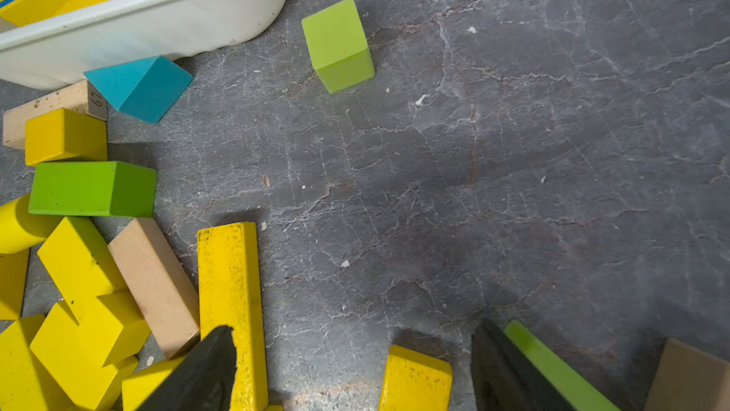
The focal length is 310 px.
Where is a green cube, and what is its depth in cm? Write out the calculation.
Pixel: (333, 29)
Edge pixels: (310, 55), (365, 37)
Size in the image = √((365 − 310)² + (55 − 37)²) = 58 px
Physical size ≈ 3.0 cm
Distance from the camera = focal length × physical size ÷ size in the image = 310 × 3.0 ÷ 58 = 16.0 cm
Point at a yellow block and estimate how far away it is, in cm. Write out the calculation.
Pixel: (227, 245)
Edge pixels: (200, 324), (262, 319)
Size in the image = √((262 − 200)² + (324 − 319)²) = 62 px
Physical size ≈ 3.2 cm
Distance from the camera = focal length × physical size ÷ size in the image = 310 × 3.2 ÷ 62 = 16.0 cm
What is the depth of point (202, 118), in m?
0.208
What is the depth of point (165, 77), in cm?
19.7
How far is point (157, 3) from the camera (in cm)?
14.6
